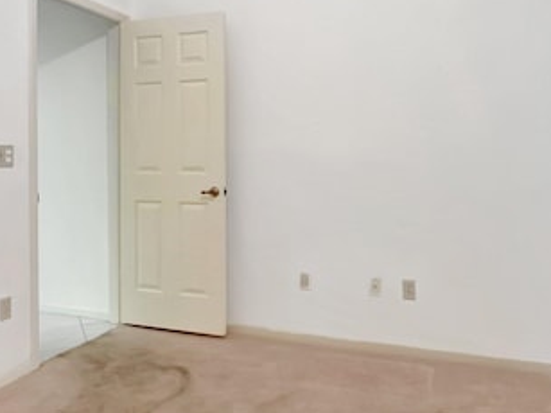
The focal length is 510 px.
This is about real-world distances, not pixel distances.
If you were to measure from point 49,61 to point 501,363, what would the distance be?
3.63 meters

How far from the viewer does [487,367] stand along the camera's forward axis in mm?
2973

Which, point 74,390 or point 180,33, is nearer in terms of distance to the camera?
point 74,390

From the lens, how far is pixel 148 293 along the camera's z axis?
356 cm

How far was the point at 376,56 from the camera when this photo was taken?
120 inches

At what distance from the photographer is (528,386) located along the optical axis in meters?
2.72

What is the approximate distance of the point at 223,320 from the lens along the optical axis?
3380 mm

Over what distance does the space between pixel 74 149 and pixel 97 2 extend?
1.12 metres

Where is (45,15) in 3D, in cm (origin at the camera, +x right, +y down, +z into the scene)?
(-171, -143, 371)

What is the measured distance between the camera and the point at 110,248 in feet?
12.0

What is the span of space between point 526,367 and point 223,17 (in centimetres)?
271

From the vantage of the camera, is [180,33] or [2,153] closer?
[2,153]

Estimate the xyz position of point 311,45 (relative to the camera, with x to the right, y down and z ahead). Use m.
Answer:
(0.23, -1.02, 3.17)

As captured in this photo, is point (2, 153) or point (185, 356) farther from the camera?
point (185, 356)

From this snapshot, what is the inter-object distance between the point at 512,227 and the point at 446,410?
3.49ft

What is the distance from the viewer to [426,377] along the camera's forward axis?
2.83m

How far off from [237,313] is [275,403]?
1.01 meters

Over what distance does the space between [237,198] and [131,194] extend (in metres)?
0.73

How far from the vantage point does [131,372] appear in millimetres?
2886

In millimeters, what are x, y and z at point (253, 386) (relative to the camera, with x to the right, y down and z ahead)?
(-110, 903, 2720)

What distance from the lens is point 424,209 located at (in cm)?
304
